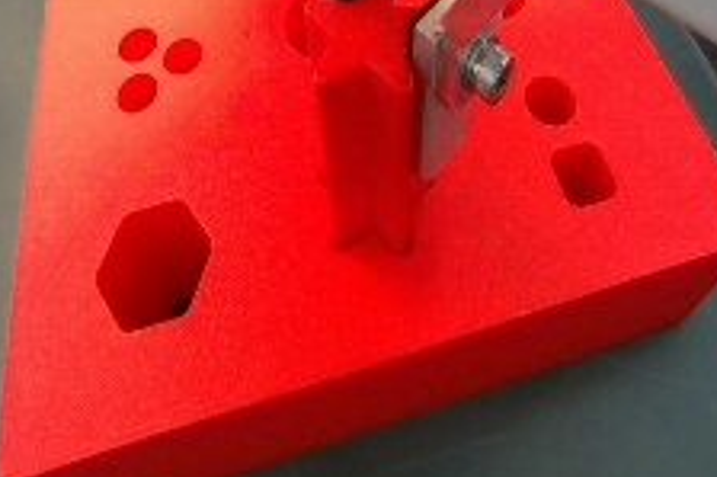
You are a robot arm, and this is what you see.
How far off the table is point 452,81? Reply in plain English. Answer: Measured up from the table, point 452,81 is at 0.104 m.
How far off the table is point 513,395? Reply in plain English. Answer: Relative to the table, the height of point 513,395 is 0.000 m.
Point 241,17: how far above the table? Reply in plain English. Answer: Measured up from the table, point 241,17 is at 0.049 m.
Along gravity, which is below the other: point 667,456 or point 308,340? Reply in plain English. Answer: Of point 667,456 and point 308,340, point 667,456 is lower.
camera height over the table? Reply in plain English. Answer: The camera is 0.190 m above the table.
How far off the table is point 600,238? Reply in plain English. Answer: Relative to the table, the height of point 600,238 is 0.050 m.
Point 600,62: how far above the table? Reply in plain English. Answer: Point 600,62 is 0.049 m above the table.
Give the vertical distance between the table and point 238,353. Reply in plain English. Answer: Relative to the table, the height of point 238,353 is 0.050 m.
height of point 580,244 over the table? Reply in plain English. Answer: Point 580,244 is 0.050 m above the table.
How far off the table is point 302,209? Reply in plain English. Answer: Relative to the table, the height of point 302,209 is 0.049 m.
